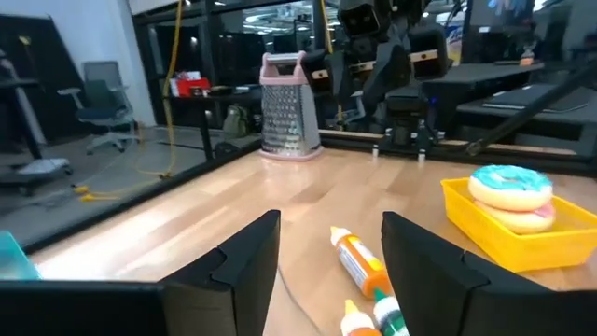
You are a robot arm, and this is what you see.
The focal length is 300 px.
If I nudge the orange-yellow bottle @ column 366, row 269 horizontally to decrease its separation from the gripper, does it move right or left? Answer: left
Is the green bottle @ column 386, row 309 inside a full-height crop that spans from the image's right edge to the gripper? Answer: yes
